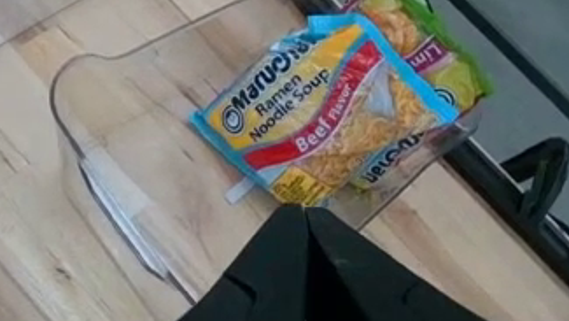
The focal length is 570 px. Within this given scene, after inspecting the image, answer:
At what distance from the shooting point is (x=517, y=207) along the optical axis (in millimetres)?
501

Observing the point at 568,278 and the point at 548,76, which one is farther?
the point at 548,76

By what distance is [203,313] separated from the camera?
0.213 ft

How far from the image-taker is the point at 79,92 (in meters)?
0.399

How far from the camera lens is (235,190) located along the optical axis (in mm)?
416

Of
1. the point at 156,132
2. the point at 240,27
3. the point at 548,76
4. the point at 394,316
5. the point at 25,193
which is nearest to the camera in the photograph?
the point at 394,316

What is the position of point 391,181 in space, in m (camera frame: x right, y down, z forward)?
(0.076, 0.015, 0.412)

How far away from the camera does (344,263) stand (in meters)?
0.080

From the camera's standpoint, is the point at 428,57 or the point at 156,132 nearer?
the point at 428,57

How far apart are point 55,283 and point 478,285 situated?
1.061ft

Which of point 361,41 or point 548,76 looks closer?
point 361,41

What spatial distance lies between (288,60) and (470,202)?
226 mm

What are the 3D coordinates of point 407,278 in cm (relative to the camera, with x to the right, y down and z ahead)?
(1.6, 1.5, 7.6)

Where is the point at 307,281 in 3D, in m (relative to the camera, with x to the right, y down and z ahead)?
(0.003, 0.017, 0.079)

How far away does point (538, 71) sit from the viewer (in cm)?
208.7

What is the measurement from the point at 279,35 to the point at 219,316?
1.462ft

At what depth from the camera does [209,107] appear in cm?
40.8

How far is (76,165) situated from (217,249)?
0.112 meters

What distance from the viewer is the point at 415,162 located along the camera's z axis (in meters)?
0.396

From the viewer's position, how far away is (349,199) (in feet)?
1.392

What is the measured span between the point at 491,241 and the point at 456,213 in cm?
3.8

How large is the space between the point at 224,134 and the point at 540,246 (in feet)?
0.962

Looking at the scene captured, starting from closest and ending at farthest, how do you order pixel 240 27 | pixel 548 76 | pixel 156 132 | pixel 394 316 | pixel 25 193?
pixel 394 316 → pixel 25 193 → pixel 156 132 → pixel 240 27 → pixel 548 76
